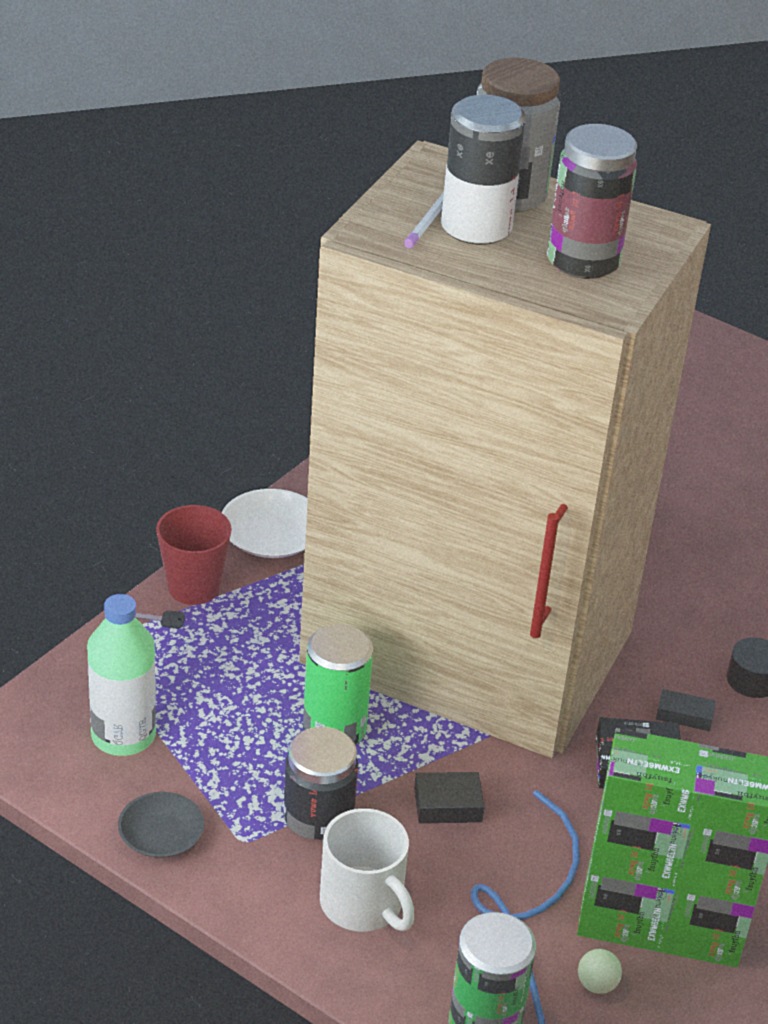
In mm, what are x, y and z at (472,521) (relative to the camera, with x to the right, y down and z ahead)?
(85, 9, 1892)

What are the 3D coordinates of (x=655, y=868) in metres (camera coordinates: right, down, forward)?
(0.245, 0.322, 1.777)

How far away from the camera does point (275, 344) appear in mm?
3797

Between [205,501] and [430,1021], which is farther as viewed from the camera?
[205,501]

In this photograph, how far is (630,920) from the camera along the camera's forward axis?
71.90 inches

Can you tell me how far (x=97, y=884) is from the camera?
2745 mm

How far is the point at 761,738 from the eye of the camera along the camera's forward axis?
207.4 centimetres

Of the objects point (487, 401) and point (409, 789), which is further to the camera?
point (409, 789)

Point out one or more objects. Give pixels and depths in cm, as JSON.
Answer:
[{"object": "box", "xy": [677, 848], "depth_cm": 175.5}, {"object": "can", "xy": [492, 971], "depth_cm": 167.0}]

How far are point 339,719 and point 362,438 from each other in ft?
0.97

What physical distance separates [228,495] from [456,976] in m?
1.80

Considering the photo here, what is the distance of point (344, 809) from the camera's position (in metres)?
1.90

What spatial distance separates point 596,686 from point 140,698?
1.607 feet

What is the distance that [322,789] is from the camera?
6.150 ft

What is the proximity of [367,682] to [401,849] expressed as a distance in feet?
0.66

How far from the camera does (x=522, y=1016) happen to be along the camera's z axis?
1736mm

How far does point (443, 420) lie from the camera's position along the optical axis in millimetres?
1837

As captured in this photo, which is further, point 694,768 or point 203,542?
point 203,542
